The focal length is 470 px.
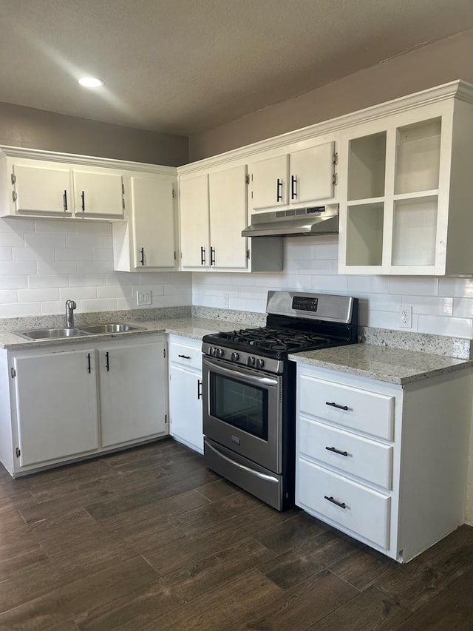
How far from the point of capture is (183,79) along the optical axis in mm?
2994

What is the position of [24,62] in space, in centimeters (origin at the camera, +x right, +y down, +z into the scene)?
(-122, -146, 272)

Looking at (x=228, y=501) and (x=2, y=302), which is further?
(x=2, y=302)

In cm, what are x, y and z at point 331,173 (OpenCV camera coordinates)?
(54, -81, 268)

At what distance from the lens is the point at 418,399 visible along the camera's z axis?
2.15 meters

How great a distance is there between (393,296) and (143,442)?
7.12 ft

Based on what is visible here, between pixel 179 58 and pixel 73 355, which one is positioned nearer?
pixel 179 58

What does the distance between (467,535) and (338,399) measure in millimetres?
978

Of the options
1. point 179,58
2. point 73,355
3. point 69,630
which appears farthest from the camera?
point 73,355

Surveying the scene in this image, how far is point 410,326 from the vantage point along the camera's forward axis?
2.67 meters

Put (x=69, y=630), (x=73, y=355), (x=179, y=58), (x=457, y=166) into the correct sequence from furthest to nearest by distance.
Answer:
(x=73, y=355)
(x=179, y=58)
(x=457, y=166)
(x=69, y=630)

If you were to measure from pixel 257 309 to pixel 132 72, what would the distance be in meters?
1.87

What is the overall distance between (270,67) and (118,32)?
912mm

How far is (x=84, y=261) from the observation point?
3.85 m

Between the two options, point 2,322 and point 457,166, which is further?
point 2,322

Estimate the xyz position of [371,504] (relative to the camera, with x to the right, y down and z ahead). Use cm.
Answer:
(64, 89, 223)

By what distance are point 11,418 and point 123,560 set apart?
4.30 feet

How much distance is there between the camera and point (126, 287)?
4.10 metres

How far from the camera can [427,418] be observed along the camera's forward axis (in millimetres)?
2213

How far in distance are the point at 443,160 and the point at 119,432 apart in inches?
108

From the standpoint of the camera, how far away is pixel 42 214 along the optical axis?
3340 mm

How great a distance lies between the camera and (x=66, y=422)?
10.7 ft

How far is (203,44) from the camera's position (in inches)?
99.5
